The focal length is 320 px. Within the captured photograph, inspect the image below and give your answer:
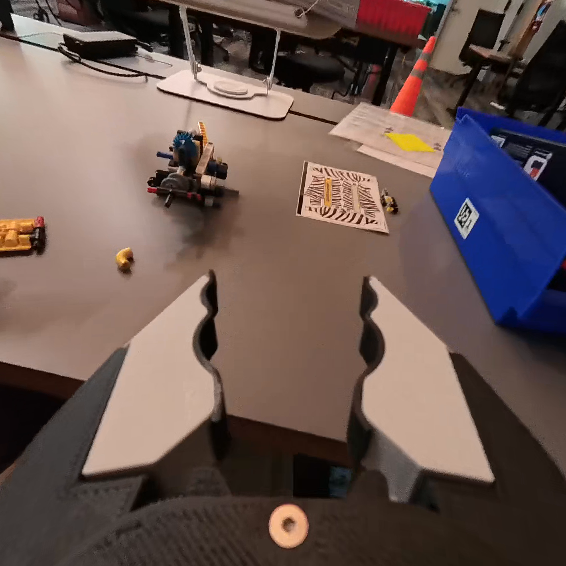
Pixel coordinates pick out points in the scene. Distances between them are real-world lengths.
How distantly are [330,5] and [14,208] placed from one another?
480 millimetres

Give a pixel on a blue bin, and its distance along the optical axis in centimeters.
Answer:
(505, 223), 28.6 centimeters

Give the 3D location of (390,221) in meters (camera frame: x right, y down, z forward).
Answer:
(0.128, -0.070, 0.381)

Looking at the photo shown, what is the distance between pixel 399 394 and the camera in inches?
2.92

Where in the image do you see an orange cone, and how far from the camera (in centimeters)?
(411, 81), 277.8 centimeters

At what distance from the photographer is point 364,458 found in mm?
73

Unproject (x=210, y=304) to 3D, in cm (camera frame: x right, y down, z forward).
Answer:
(-2.7, 0.9, 12.1)

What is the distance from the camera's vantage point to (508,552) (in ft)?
0.153

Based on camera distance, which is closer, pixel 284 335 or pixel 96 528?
pixel 96 528

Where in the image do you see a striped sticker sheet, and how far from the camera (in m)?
(342, 196), 0.410 m

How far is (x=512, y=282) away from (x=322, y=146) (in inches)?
14.18

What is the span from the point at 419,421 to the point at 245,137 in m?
0.499

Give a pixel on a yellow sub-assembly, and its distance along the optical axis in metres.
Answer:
(9, 232), 0.250 metres

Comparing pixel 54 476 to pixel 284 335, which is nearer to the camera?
pixel 54 476

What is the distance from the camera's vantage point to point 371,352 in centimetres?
10.3

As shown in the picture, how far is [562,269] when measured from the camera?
26.6 centimetres

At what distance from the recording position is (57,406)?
261 millimetres

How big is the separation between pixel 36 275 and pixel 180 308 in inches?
7.45

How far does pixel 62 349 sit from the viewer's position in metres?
0.195

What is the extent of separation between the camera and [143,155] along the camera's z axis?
39.4 cm
